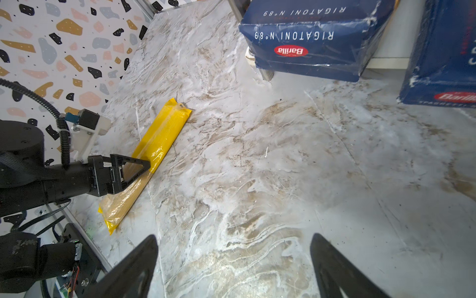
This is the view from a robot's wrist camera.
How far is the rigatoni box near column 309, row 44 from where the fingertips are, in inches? 7.4
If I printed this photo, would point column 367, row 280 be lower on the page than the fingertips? yes
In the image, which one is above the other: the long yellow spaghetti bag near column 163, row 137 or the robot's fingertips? the long yellow spaghetti bag near column 163, row 137
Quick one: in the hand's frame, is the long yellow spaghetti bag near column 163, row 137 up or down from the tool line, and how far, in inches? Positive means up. -2.2
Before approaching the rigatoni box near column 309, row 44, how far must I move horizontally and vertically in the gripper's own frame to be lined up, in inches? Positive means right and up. [3.0, 4.0]
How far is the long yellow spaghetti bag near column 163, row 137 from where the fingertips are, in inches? 12.8
